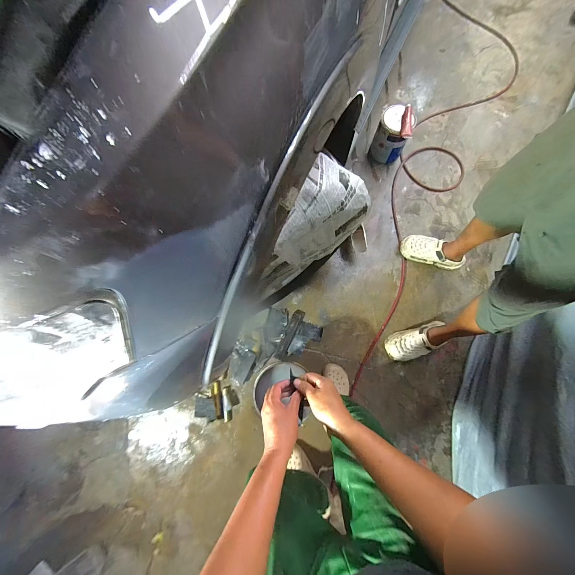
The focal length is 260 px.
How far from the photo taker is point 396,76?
1.648 m

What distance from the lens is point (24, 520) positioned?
4.017 feet

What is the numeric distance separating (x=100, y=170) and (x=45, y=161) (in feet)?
0.139

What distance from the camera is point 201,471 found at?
1192mm

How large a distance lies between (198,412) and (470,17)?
9.691ft

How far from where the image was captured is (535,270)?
2.262ft

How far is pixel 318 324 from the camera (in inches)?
50.21

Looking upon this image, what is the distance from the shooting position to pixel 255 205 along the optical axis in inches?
14.14

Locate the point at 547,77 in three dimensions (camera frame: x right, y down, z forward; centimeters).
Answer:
(158.8, -128.3, 159.3)

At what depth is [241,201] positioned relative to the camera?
0.345m

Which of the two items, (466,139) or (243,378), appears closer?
(243,378)

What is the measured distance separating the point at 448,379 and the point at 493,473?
39.2 cm

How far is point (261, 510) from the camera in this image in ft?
1.289

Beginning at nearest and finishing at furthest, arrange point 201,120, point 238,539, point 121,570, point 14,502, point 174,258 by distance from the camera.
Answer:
point 201,120, point 174,258, point 238,539, point 121,570, point 14,502

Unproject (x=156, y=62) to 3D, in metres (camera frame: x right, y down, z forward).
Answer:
(-0.126, -0.216, 0.251)

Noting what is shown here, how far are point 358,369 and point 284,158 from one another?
1.087 metres

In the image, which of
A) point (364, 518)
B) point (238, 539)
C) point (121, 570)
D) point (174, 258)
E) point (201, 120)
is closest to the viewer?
point (201, 120)

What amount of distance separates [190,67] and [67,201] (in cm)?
17.7

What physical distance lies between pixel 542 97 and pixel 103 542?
329.0 centimetres

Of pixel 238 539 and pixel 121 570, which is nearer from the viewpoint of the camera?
pixel 238 539

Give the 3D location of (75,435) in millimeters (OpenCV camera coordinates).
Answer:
(-1016, 708, 1250)

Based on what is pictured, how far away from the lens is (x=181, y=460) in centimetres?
120.4
